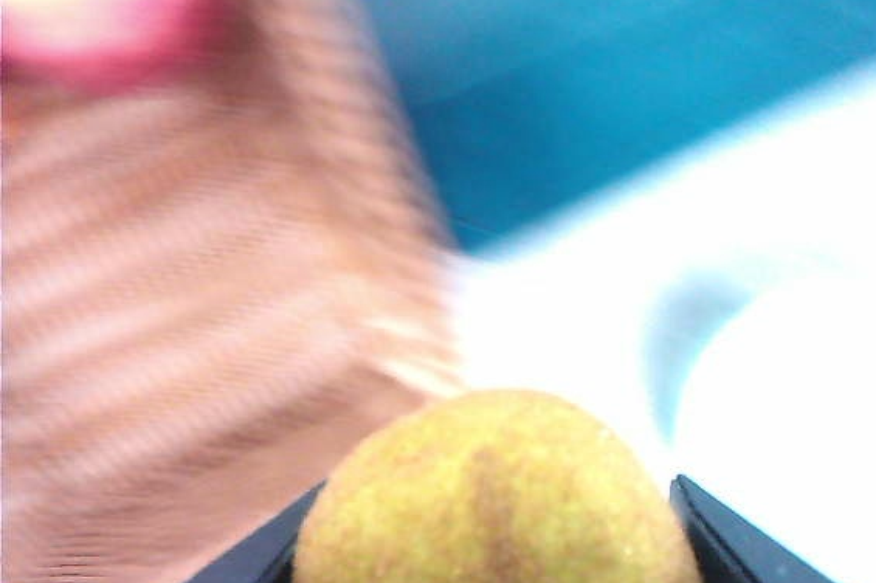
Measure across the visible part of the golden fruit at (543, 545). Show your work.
Real size ≈ 5.3 cm
Opposite edges: (296, 545), (689, 545)
Size in pixels = 689 − 296 = 393 px
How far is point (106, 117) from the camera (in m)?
0.255
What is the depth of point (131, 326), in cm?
26.0
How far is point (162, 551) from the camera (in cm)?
23.7
